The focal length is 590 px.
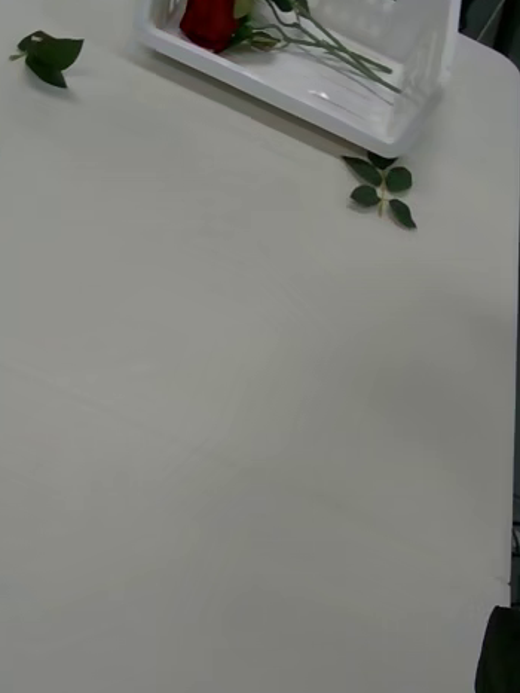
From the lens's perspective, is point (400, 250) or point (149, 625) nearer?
point (149, 625)

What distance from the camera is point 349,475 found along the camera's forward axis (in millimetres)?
513

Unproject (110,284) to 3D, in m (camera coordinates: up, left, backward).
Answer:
(0.057, 0.137, -0.527)

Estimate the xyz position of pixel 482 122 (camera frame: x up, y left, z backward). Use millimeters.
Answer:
(336, -332, -884)

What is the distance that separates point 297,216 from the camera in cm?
65.1

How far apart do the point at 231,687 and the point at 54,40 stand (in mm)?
622

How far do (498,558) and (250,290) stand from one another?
32.9cm

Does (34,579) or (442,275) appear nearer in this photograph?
(34,579)

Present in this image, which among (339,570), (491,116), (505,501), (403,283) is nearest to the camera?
(339,570)

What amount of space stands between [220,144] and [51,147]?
0.627 ft

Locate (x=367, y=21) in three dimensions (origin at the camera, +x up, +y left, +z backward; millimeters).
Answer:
(474, -156, -846)

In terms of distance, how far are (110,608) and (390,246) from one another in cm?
47.8

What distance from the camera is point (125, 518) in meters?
0.432

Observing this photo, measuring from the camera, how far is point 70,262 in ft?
1.718

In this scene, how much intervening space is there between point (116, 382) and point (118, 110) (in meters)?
0.338

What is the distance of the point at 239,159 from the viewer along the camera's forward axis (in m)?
0.666

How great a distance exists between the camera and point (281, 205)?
65.1 centimetres

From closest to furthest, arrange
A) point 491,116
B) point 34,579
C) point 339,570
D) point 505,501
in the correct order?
1. point 34,579
2. point 339,570
3. point 505,501
4. point 491,116

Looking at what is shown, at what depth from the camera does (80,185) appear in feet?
1.877

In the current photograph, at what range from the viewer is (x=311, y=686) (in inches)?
16.51

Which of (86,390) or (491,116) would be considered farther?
(491,116)

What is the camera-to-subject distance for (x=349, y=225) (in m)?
0.671

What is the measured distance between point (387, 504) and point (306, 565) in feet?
0.312
